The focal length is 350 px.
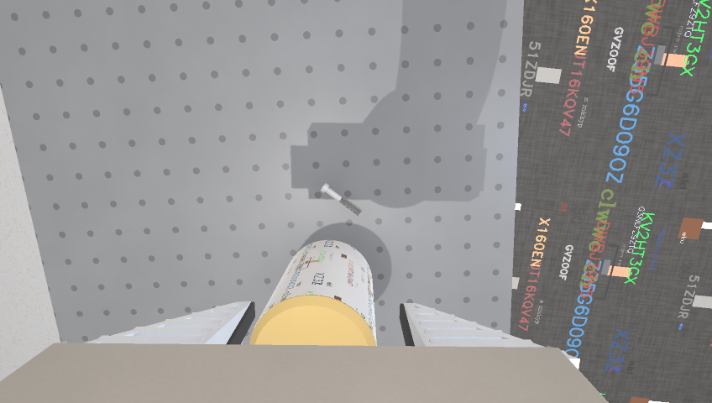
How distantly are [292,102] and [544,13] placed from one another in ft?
0.661

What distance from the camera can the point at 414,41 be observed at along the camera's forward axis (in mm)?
266

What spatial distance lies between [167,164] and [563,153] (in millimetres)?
323

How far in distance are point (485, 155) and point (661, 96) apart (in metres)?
0.140

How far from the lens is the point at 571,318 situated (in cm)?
30.9

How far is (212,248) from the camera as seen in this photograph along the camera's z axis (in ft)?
0.990

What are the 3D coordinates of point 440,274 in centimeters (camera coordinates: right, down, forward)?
(7.3, 6.4, 30.3)

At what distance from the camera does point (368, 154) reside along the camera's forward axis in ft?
0.930

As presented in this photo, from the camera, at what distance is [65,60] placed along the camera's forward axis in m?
0.273

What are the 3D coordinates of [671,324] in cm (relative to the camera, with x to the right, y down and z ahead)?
(27.8, 10.9, 30.9)

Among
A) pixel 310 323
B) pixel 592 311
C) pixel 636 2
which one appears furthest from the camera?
pixel 592 311

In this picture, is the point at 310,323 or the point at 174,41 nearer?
the point at 310,323

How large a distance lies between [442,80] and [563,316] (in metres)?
0.230

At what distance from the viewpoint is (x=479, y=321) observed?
0.311m

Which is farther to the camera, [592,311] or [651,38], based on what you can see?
[592,311]

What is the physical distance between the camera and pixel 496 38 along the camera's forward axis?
26.5 cm

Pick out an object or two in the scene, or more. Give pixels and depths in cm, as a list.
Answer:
- bolt (339,199): 28.5 cm
- can (321,300): 19.3 cm

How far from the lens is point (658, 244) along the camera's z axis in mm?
295
